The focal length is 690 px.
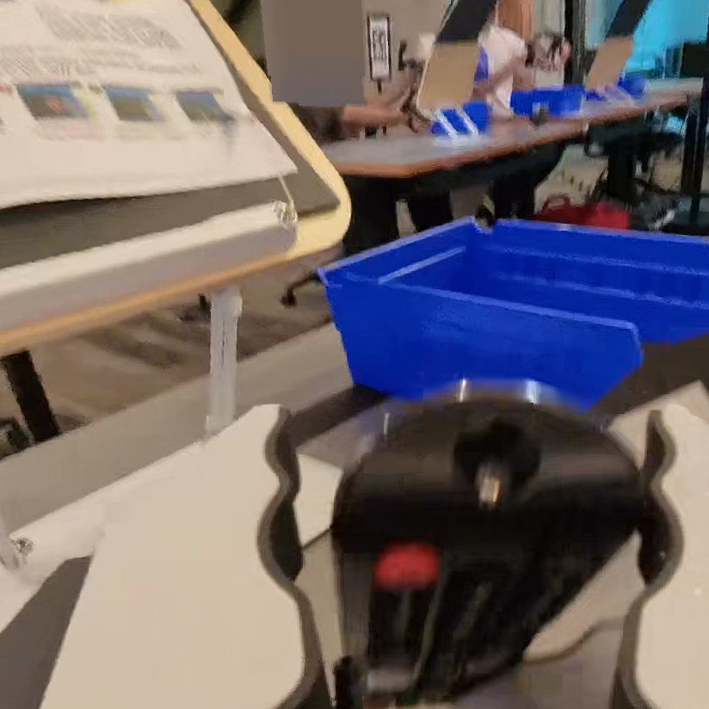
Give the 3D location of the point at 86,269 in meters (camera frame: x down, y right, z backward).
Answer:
(-0.032, -0.109, -0.331)

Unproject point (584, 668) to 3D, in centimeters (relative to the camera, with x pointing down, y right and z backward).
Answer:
(7.3, 5.4, -14.5)

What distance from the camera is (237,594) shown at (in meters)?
0.083

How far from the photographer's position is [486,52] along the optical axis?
3.529 meters

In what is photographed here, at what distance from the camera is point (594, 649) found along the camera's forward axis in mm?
146

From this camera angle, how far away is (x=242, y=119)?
0.459 m

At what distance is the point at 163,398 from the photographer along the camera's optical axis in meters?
0.653

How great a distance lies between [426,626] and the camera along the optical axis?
4.23 inches

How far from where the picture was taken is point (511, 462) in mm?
92

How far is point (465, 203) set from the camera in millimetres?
3344

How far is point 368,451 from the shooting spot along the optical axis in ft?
0.310
